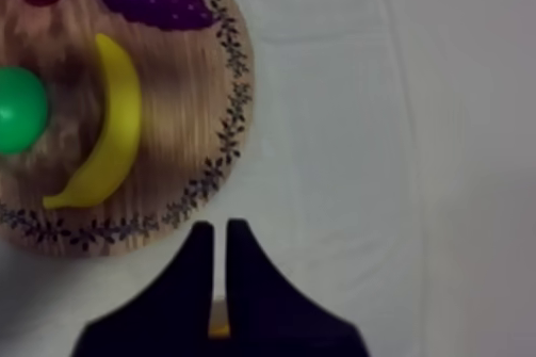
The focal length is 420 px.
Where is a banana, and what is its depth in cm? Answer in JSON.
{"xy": [99, 176], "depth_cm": 29.9}
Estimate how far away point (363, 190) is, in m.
0.448
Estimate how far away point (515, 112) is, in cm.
37.0
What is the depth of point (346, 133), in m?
0.436
